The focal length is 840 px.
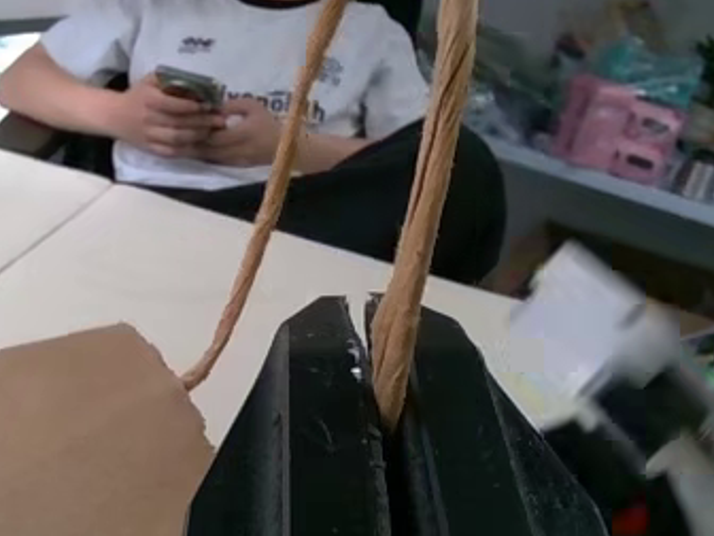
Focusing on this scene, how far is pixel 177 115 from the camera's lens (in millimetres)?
969

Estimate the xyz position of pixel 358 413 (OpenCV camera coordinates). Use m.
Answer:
(0.000, 0.012, 0.069)

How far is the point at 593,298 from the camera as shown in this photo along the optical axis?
0.265 m

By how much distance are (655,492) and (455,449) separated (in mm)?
211

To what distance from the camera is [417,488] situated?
6.4 centimetres

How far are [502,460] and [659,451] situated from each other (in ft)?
0.683

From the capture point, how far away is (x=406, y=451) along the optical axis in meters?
0.067

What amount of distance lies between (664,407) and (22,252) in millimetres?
415

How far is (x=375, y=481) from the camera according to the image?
2.49 inches

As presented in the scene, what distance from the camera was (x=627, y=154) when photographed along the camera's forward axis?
1407mm

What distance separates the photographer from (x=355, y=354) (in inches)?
2.97

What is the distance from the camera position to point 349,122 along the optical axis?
1.193 m

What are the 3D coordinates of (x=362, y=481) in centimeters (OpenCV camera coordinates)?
(0.0, 1.6, 6.3)

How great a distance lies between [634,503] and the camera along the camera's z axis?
0.838 ft

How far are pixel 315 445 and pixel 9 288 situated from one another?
463 mm

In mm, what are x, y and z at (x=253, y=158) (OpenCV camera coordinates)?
(-127, -135, 1028)

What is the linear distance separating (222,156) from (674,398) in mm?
823
